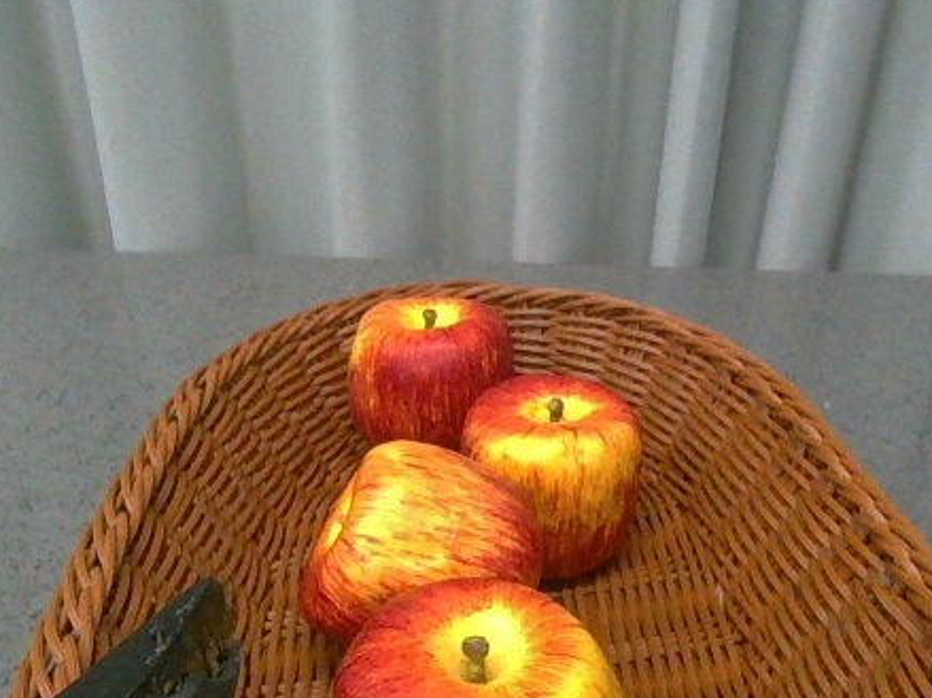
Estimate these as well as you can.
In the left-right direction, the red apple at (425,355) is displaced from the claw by 0.03 metres to the left.
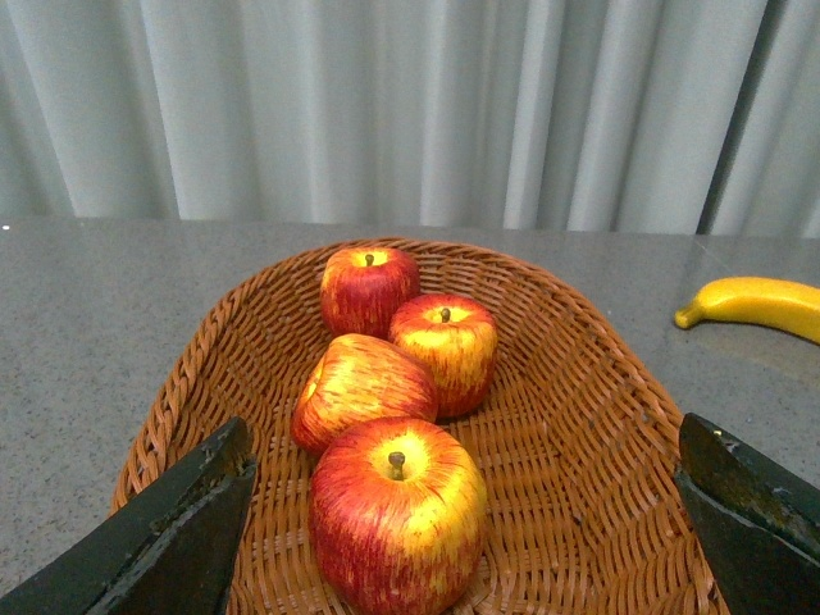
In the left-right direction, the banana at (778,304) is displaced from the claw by 0.30 metres to the right.
